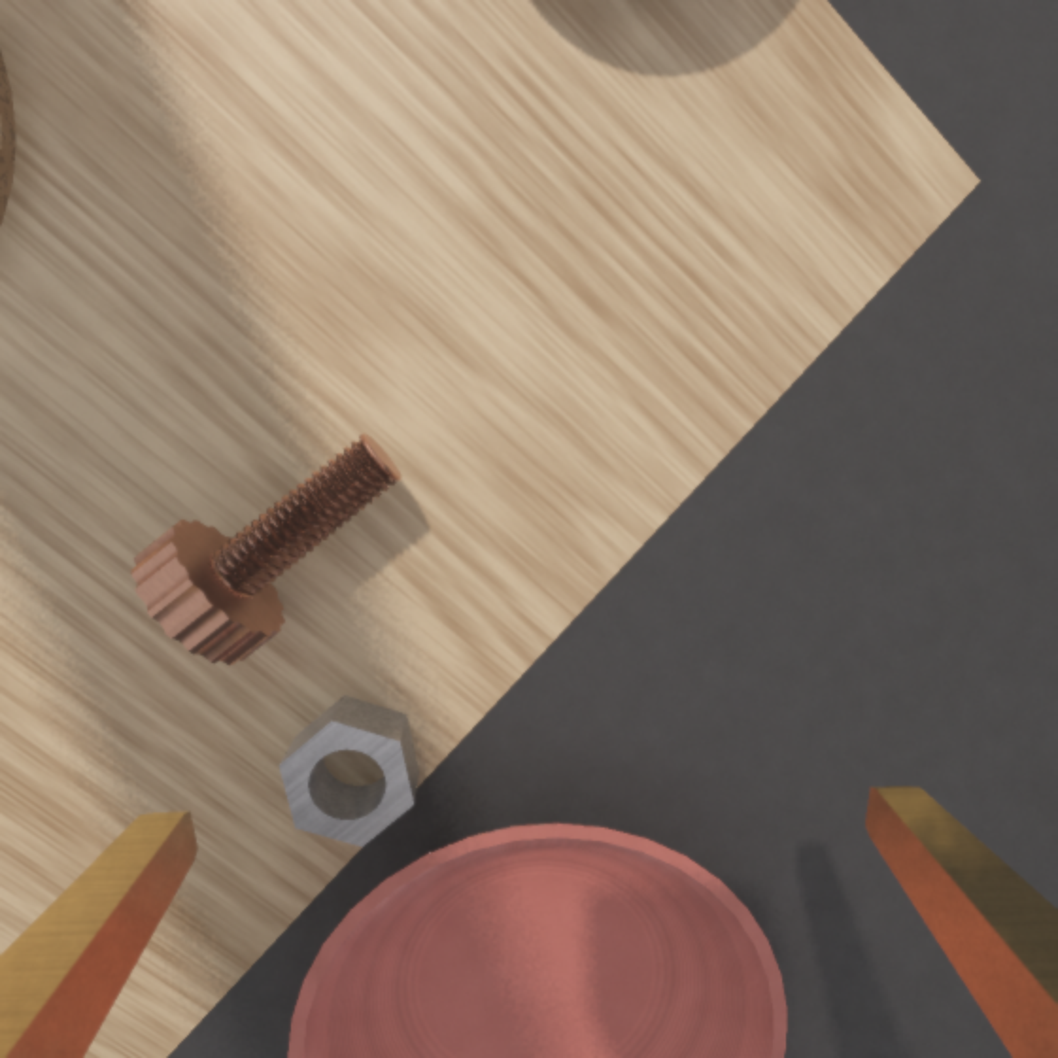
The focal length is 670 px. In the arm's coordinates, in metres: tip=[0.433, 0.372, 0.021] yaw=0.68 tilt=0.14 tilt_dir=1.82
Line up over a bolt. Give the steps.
Bolt: at (233, 577)
Where the gripper would land: (514, 679)
Error right in the picture ≈ -0.054 m
Error up in the picture ≈ 0.031 m
Picture right, in the arm's axes = (cos(yaw), sin(yaw)) = (cos(0.68), sin(0.68)) = (0.778, 0.629)
Picture up, in the arm's axes = (-sin(yaw), cos(yaw)) = (-0.629, 0.778)
Move = error right × picture right + error up × picture up = -0.054 × (0.778, 0.629) + 0.031 × (-0.629, 0.778) = (-0.062, -0.010) m
New position = tip + move = (0.433, 0.372) + (-0.062, -0.010) = (0.371, 0.362) m
Distance to move = √((-0.062)² + (-0.010)²) = 0.063 m
Already lined up (within 0.02 m)? 0.063 ≥ 0.02, so no
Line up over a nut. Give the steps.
Nut: at (337, 798)
Where the gripper would land: (514, 679)
Error right in the picture ≈ -0.041 m
Error up in the picture ≈ -0.024 m
Picture right, in the arm's axes = (cos(yaw), sin(yaw)) = (cos(0.68), sin(0.68)) = (0.778, 0.629)
Picture up, in the arm's axes = (-sin(yaw), cos(yaw)) = (-0.629, 0.778)
Move = error right × picture right + error up × picture up = -0.041 × (0.778, 0.629) + (-0.024) × (-0.629, 0.778) = (-0.017, -0.044) m
New position = tip + move = (0.433, 0.372) + (-0.017, -0.044) = (0.416, 0.328) m
Distance to move = √((-0.017)² + (-0.044)²) = 0.047 m
Already lined up (within 0.02 m)? 0.047 ≥ 0.02, so no
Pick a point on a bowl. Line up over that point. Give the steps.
Bowl: at (545, 958)
Where the gripper would land: (514, 679)
Error right in the picture ≈ 0.005 m
Error up in the picture ≈ -0.071 m
Picture right, in the arm's axes = (cos(yaw), sin(yaw)) = (cos(0.68), sin(0.68)) = (0.778, 0.629)
Picture up, in the arm's axes = (-sin(yaw), cos(yaw)) = (-0.629, 0.778)
Move = error right × picture right + error up × picture up = 0.005 × (0.778, 0.629) + (-0.071) × (-0.629, 0.778) = (0.049, -0.052) m
New position = tip + move = (0.433, 0.372) + (0.049, -0.052) = (0.482, 0.320) m
Distance to move = √(0.049² + (-0.052)²) = 0.071 m
Already lined up (within 0.02 m)? 0.071 ≥ 0.02, so no
